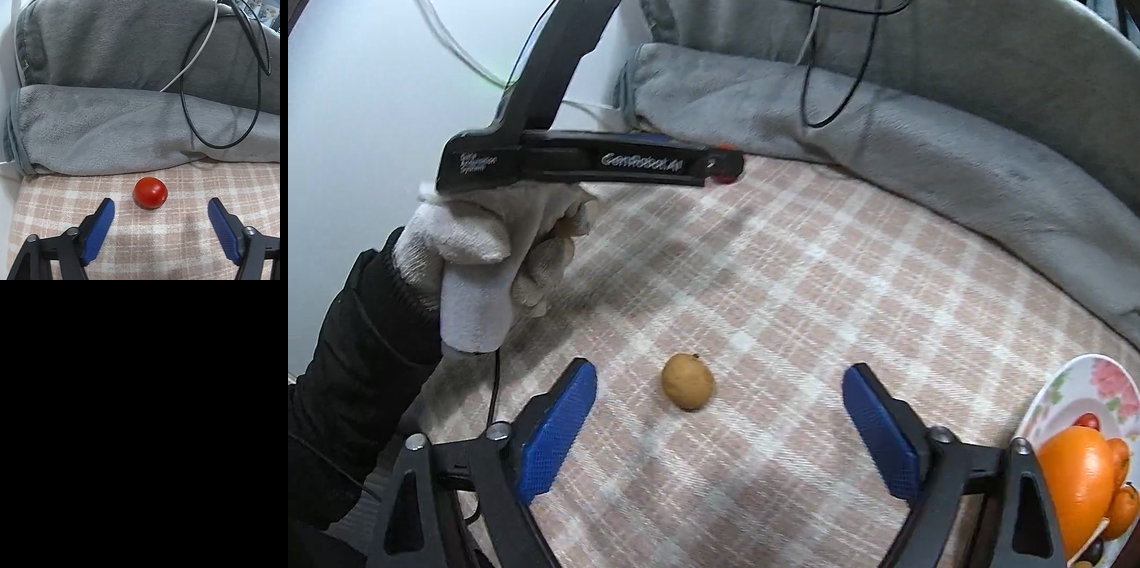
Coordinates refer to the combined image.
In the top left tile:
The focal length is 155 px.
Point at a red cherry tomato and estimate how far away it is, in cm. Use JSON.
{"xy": [151, 192], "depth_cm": 14.0}
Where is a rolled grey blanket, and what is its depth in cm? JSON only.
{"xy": [139, 130], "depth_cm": 16.3}
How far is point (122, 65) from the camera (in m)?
0.145
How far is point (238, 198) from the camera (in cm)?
17.7
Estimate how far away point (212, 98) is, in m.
0.189
